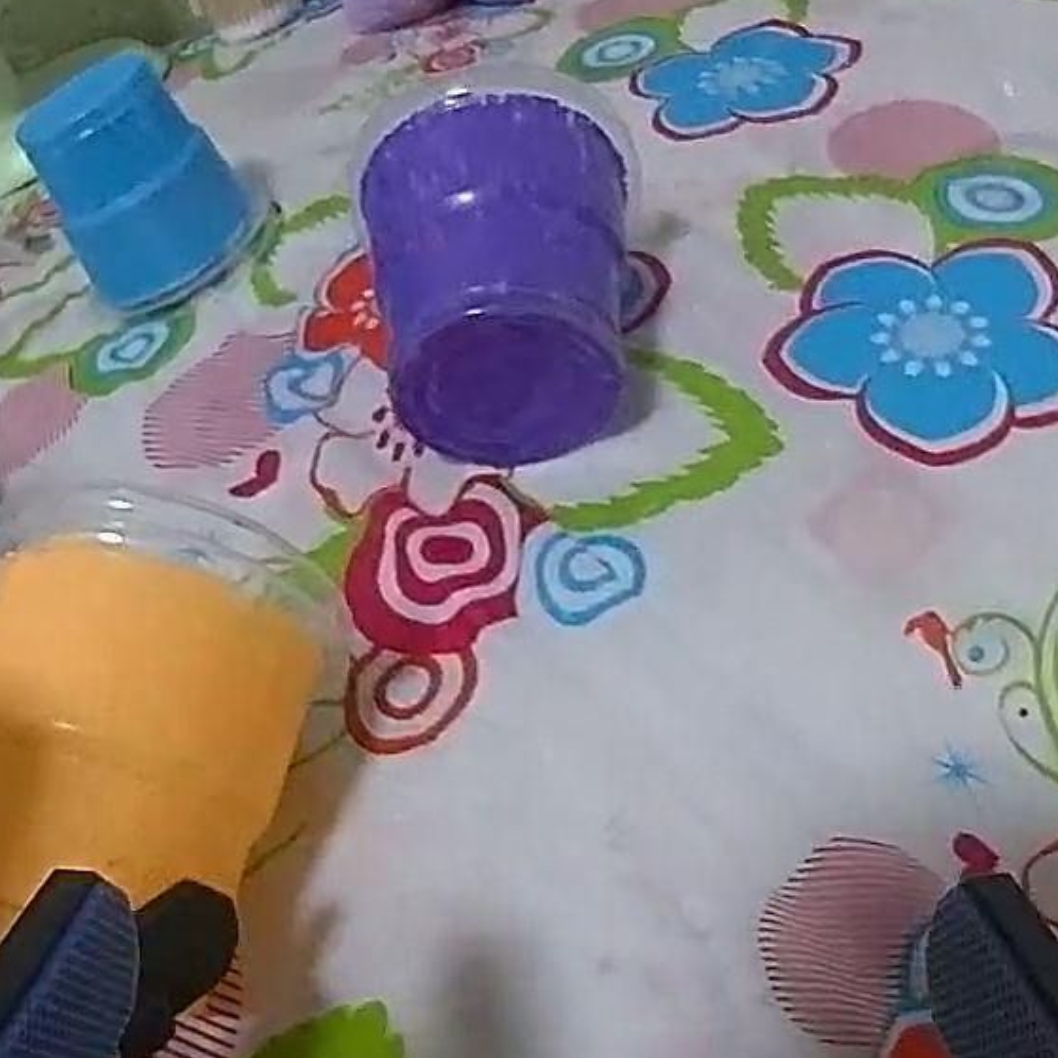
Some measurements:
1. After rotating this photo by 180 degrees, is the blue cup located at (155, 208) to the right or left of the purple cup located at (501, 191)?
Right
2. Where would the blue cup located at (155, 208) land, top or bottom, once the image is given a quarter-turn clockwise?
Top
